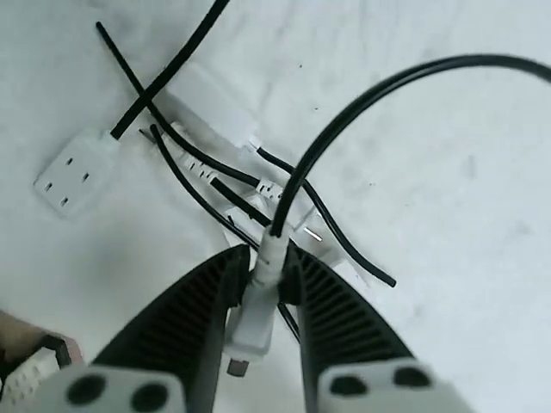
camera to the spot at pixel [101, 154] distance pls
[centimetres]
23.5 cm
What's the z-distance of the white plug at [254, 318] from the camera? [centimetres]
12.8 cm
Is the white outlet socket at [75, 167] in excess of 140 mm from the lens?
yes
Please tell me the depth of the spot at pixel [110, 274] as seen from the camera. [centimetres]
25.6 cm
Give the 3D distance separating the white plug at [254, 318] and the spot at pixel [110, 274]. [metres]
0.165 m
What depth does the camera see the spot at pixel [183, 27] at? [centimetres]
21.3 cm
